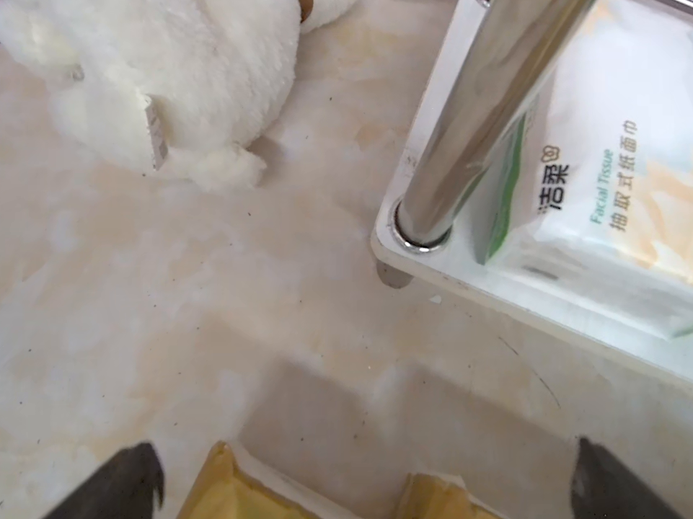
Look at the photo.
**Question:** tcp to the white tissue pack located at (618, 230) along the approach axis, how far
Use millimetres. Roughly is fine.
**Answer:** Roughly 93 mm.

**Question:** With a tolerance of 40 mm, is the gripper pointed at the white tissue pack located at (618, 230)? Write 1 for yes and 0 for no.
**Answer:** 0

